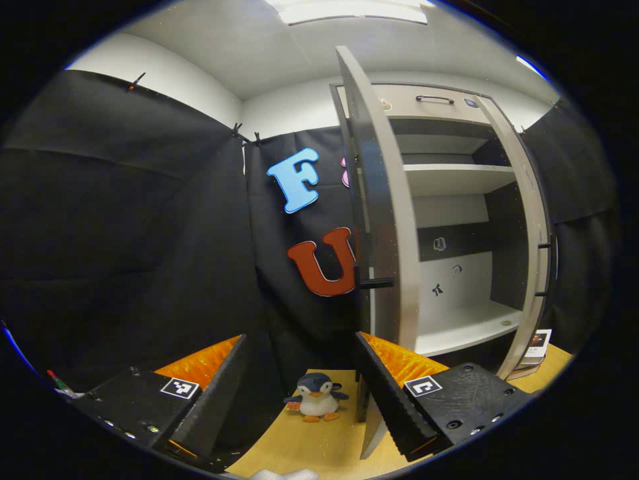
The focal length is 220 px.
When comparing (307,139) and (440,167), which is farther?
(307,139)

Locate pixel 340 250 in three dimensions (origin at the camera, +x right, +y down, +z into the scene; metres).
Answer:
(0.089, 0.049, 0.910)

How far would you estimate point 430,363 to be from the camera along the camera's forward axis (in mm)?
88

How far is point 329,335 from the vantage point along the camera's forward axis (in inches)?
36.48

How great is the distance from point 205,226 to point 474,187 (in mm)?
881

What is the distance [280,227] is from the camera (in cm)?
94.9

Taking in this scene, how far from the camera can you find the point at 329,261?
93.4 cm

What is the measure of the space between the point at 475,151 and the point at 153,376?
33.47 inches

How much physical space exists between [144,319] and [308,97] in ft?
5.719

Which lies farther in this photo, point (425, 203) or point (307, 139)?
point (307, 139)

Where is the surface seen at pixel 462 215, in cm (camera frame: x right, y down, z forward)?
(45.7, -9.1, 56.9)

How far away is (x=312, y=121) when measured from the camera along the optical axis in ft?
4.036

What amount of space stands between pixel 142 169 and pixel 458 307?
1105 millimetres

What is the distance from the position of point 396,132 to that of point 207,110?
1.267 metres

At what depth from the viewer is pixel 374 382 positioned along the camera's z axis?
94mm

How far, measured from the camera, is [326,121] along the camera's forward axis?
120.9 cm

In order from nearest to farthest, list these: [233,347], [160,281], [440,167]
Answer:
[233,347]
[440,167]
[160,281]

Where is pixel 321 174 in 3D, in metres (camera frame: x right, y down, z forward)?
(0.013, -0.339, 0.942)

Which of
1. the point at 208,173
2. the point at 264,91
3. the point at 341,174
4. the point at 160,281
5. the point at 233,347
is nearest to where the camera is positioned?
the point at 233,347

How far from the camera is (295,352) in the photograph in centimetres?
93.8

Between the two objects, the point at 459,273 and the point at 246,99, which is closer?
the point at 459,273

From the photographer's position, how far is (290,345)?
0.940m

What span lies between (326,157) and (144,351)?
112.5 centimetres
